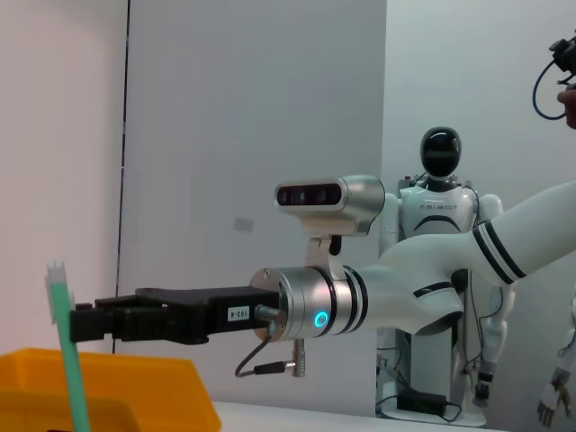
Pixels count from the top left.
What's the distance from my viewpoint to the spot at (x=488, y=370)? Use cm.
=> 209.9
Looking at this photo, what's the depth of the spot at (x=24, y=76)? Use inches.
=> 25.1
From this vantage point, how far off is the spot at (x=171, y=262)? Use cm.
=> 82.6
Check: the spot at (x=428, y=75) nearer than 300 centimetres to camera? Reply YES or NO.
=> YES
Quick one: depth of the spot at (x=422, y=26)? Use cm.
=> 250.3
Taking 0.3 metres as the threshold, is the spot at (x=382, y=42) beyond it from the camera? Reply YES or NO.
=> YES
